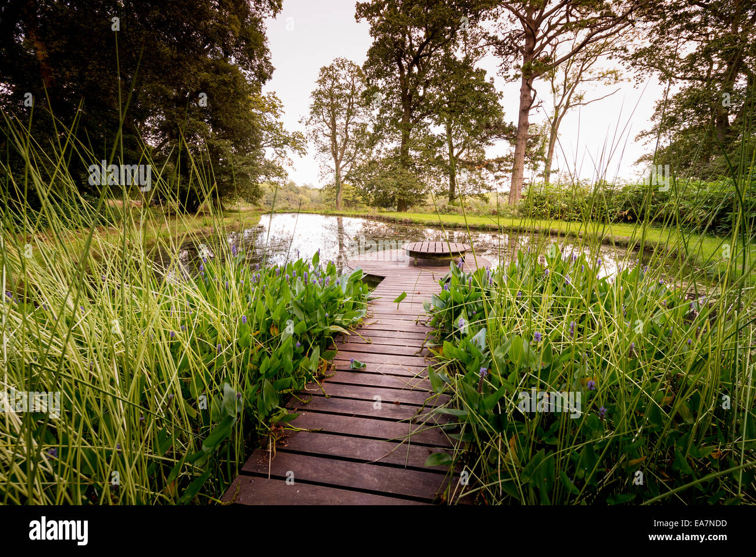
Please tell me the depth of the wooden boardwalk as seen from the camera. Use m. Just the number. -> 2.79
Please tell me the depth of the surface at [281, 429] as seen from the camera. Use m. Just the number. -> 2.59
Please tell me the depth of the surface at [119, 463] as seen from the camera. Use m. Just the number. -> 1.89
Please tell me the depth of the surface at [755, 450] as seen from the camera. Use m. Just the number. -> 2.02
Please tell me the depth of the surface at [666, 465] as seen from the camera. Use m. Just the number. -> 2.12
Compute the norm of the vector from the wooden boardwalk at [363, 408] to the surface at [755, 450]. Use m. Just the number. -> 2.41
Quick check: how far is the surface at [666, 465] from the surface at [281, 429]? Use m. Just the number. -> 2.49
